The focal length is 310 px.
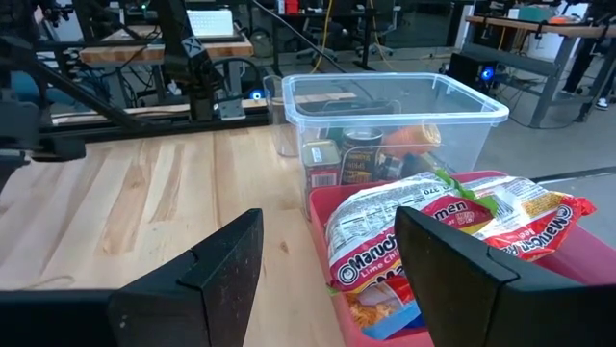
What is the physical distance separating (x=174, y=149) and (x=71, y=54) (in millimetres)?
1464

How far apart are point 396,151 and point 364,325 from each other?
18.8 centimetres

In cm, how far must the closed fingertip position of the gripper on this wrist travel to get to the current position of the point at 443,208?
15.4

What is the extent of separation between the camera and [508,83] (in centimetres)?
307.9

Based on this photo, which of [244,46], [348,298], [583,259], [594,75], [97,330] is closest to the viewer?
[97,330]

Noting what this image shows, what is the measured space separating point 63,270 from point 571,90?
3.743 m

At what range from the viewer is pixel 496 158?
230.7 centimetres

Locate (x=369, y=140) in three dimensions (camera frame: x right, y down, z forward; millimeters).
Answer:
(66, -37, 341)

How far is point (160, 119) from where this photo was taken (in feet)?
2.161

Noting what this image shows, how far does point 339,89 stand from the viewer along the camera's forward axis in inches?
18.55

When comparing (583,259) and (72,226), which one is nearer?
(583,259)

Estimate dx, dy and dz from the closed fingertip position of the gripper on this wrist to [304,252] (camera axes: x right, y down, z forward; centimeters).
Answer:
(-1.4, 7.2, 25.7)

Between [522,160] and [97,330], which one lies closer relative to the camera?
[97,330]

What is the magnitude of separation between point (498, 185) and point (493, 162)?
7.531 feet

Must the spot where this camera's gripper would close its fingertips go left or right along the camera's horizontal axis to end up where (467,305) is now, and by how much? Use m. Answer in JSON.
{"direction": "right", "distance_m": 0.028}

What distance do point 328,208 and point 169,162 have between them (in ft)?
1.080

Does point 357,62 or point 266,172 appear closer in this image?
point 266,172

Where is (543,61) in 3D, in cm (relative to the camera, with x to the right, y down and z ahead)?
(196.3, -94.5, 258.7)

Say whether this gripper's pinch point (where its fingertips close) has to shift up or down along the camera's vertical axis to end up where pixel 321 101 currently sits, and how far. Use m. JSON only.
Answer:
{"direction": "up", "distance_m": 0.127}

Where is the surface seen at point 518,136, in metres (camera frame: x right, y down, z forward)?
(1.797, -0.326, 2.655)

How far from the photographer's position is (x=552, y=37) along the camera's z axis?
2917 mm

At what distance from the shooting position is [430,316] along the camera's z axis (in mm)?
93

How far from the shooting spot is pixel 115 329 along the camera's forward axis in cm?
3.6

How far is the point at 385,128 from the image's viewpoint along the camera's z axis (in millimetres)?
334

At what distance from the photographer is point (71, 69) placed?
1624 mm

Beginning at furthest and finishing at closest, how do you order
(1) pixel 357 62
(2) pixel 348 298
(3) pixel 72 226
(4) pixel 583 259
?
(1) pixel 357 62 → (3) pixel 72 226 → (4) pixel 583 259 → (2) pixel 348 298

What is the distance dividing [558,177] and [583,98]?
1.264 meters
